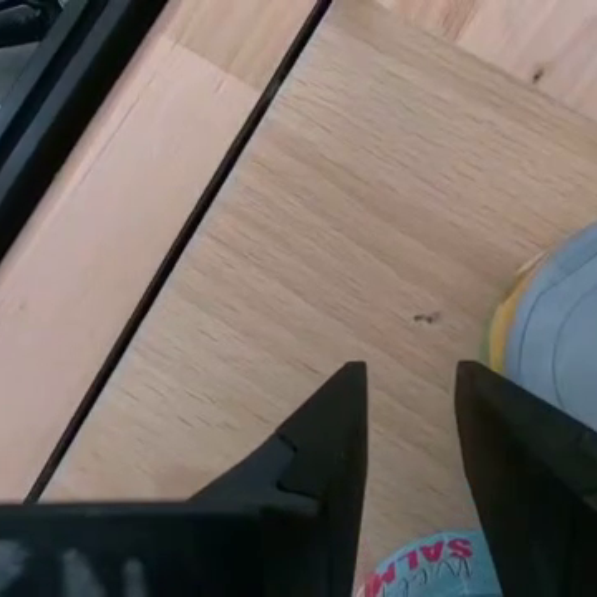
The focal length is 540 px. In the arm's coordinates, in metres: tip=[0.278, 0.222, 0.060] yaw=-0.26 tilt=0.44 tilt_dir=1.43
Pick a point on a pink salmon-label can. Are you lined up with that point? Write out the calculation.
Pink salmon-label can: at (418, 561)
Where the gripper would land: (414, 377)
Offset right in the image: about 0.001 m
Offset up in the image: about -0.045 m
Image right, in the arm's axes = (cos(yaw), sin(yaw)) = (cos(-0.26), sin(-0.26)) = (0.966, -0.257)
Image up, in the arm's axes = (-sin(yaw), cos(yaw)) = (0.257, 0.966)
Move = offset right * image right + offset up * image up = 0.001 * (0.966, -0.257) + (-0.045) * (0.257, 0.966) = (-0.011, -0.044) m
New position = tip + move = (0.278, 0.222) + (-0.011, -0.044) = (0.267, 0.178) m
Distance to move = sqrt((-0.011)^2 + (-0.044)^2) = 0.045 m
Lined up (within 0.02 m)? 0.045 >= 0.02, so no
